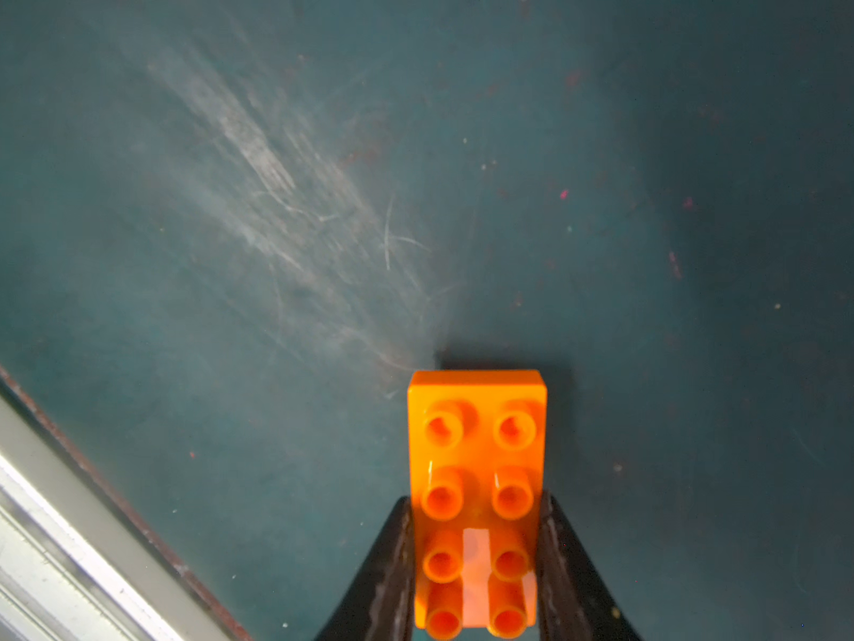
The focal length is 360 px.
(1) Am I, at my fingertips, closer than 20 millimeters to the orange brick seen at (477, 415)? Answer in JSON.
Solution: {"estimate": false}
